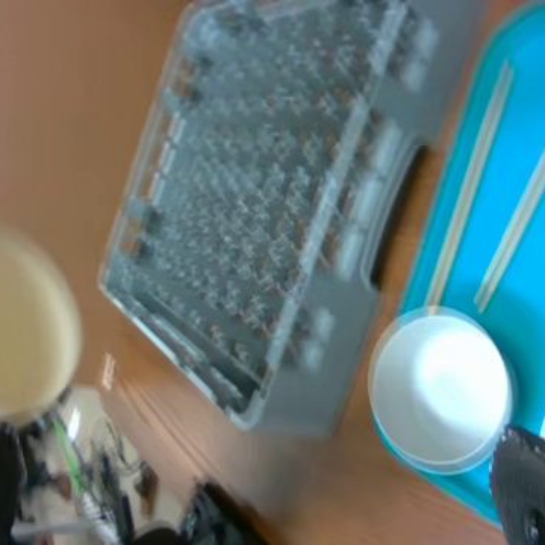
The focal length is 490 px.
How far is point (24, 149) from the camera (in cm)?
81.4
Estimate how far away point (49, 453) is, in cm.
328.9
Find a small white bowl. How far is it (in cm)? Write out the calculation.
Position in the image: (442, 394)
Edges: (381, 431), (496, 350)
Size in the image = √((496 − 381)² + (431 − 350)²) = 141 px
Actual size ≈ 11.3 cm
Distance from the camera = focal length × actual size / size in the image = 490 × 11.3 / 141 = 39.3 cm
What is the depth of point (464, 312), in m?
0.423
